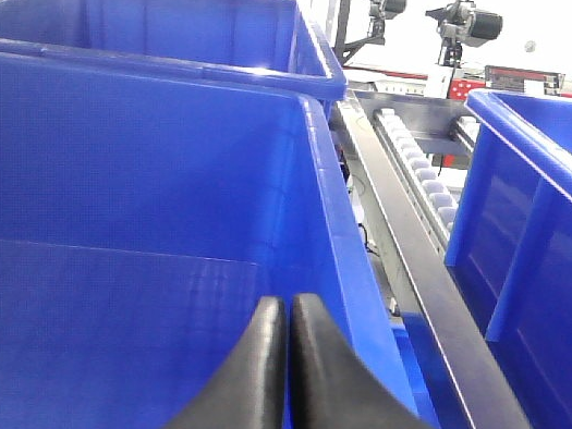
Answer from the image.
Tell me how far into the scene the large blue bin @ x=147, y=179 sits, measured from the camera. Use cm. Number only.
43.8
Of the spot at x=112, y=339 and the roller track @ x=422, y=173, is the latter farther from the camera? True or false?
True.
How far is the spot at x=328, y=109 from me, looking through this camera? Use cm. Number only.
43.9
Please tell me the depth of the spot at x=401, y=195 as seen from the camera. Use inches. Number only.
23.0
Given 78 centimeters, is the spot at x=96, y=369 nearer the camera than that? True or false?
True.
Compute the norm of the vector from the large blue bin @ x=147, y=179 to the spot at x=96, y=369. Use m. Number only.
0.154
